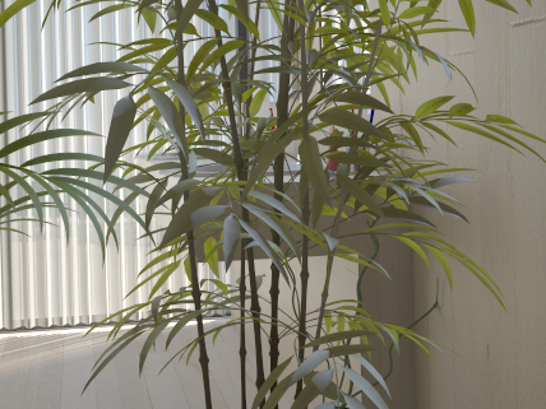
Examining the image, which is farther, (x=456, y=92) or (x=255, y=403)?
(x=456, y=92)

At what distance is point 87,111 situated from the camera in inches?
198

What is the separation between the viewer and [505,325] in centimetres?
211

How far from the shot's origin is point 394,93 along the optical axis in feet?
9.15

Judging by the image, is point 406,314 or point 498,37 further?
point 406,314

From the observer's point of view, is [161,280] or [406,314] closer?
[161,280]

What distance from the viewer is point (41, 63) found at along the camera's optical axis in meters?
4.93

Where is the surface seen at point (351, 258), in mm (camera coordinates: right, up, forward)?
(94, -63, 1348)

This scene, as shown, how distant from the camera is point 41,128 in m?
4.95

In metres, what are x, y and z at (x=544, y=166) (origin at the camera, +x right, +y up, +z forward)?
(0.46, 0.06, 1.89)

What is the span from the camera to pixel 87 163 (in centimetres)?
505

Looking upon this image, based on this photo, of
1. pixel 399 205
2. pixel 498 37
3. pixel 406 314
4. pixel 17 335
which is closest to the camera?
pixel 399 205

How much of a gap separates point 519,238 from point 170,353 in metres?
2.70

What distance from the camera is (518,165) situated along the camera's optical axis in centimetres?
201

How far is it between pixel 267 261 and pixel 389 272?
4.49 feet

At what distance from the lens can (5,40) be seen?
491 centimetres

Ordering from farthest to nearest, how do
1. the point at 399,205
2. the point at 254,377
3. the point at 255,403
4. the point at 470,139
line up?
the point at 254,377 → the point at 470,139 → the point at 399,205 → the point at 255,403

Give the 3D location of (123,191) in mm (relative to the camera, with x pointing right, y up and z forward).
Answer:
(-661, 61, 5090)

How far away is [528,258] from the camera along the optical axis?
78.0 inches

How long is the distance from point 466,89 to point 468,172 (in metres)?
0.17

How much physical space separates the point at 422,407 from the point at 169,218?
0.92 meters

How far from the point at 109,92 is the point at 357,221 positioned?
8.44ft

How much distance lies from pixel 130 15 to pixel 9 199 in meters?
3.76
